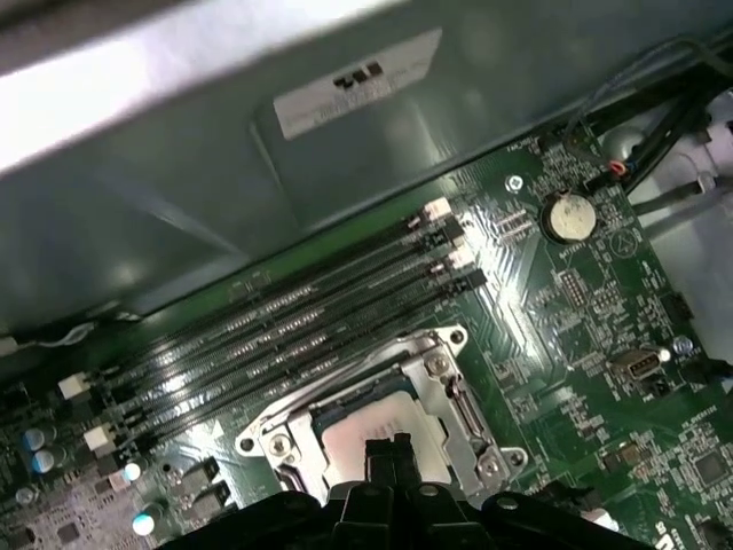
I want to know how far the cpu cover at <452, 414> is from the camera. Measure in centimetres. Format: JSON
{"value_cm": 17.8}
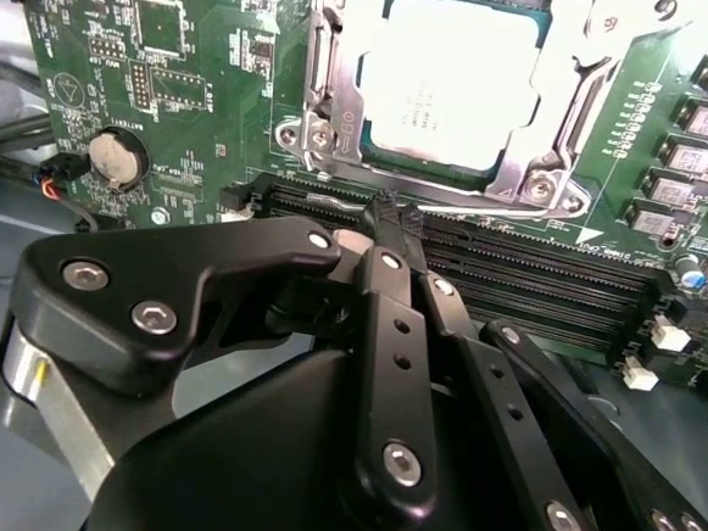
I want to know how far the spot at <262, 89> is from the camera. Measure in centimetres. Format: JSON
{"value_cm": 15.4}
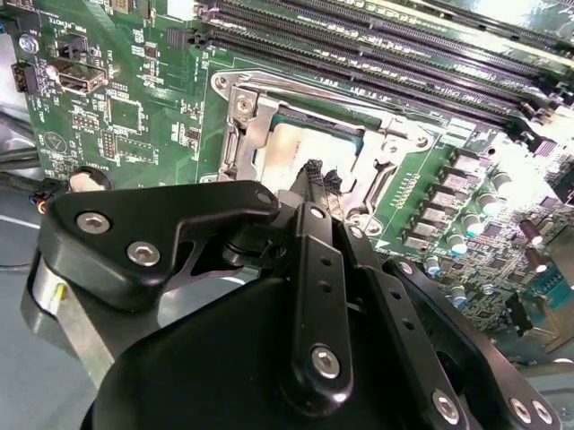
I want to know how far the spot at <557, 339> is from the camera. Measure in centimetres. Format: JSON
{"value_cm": 19.6}
